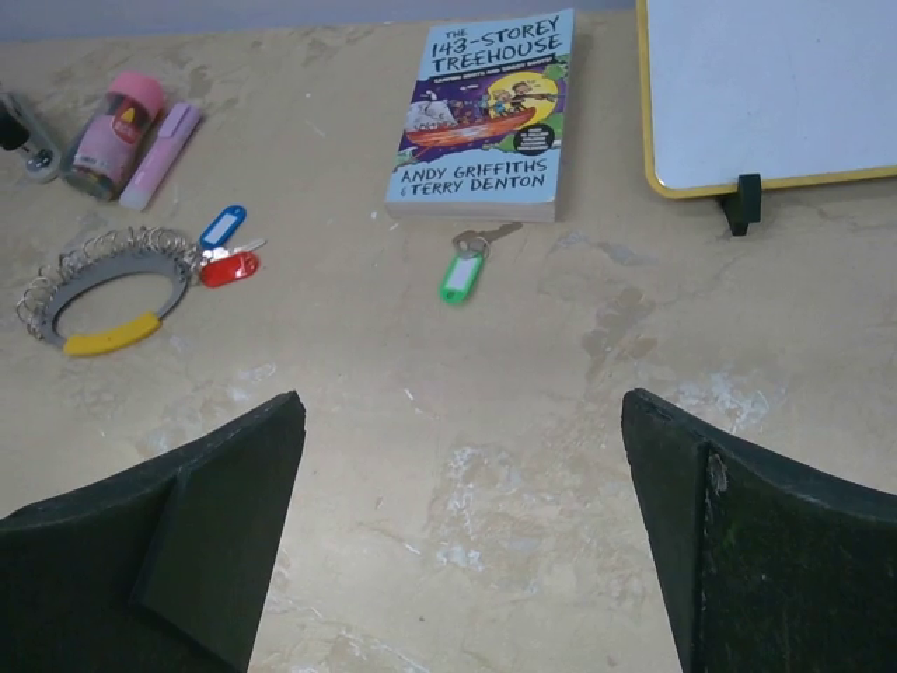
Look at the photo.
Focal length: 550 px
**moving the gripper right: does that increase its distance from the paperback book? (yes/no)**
No

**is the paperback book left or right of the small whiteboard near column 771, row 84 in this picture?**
Left

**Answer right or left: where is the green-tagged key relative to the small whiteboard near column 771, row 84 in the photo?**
Left

